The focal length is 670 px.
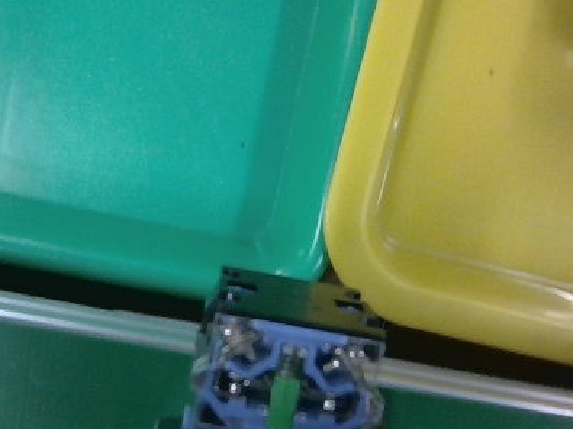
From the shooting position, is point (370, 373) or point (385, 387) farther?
point (385, 387)

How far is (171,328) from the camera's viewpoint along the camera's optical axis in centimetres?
19.4

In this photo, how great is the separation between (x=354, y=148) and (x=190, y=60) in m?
0.070

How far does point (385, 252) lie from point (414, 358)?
40mm

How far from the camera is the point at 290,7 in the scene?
249 mm

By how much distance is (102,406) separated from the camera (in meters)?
0.187

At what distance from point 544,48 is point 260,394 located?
0.187m

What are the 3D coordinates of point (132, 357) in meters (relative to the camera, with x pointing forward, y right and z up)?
(0.187, -0.043, -0.040)

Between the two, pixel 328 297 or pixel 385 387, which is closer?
pixel 328 297

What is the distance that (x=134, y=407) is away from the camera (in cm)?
18.9

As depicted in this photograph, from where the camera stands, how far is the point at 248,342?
0.139 m

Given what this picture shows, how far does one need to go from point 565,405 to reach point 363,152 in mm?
97

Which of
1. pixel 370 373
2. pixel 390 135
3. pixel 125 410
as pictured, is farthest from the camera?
pixel 390 135

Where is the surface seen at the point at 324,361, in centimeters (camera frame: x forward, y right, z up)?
(13.9, 0.8, -3.0)

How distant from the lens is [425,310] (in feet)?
0.776

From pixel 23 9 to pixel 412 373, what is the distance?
184mm

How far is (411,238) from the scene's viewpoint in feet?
0.861

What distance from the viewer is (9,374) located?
18.4cm

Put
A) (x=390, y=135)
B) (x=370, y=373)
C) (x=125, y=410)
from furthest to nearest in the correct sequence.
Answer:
1. (x=390, y=135)
2. (x=125, y=410)
3. (x=370, y=373)

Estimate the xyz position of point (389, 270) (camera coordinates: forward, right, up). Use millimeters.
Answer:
(235, 35, -19)

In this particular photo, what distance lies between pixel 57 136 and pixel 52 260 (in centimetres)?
4.8

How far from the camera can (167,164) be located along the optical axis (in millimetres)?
250

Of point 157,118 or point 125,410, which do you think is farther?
point 157,118
